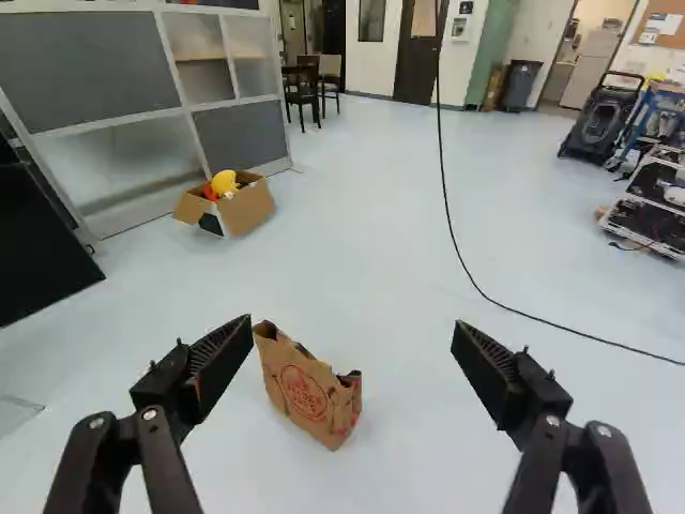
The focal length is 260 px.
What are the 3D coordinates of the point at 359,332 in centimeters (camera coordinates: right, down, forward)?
(3.0, 31.3, 124.8)

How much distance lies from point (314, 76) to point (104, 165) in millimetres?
3335

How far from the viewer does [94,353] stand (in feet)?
3.776

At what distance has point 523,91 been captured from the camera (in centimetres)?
522.9

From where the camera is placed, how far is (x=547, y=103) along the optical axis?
18.057 ft

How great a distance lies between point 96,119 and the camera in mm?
1491

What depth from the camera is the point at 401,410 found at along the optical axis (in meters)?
0.972

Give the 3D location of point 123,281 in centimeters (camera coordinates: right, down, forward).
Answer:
(-137.2, 7.7, 152.4)

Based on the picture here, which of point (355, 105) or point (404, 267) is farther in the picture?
point (355, 105)

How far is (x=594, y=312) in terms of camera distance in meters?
1.317

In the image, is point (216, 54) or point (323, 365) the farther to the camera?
point (216, 54)

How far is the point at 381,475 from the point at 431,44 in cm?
748.0

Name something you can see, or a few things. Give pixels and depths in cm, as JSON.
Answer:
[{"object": "cardboard box", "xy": [248, 209], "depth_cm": 186.1}, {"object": "grey partition", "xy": [119, 87], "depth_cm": 149.7}, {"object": "grocery bag", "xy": [305, 387], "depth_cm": 81.0}]

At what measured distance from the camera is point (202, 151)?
6.824ft

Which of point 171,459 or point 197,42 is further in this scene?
point 197,42

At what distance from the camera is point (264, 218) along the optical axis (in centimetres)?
207.4

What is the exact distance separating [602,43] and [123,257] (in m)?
7.626

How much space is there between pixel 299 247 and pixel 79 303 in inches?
48.84
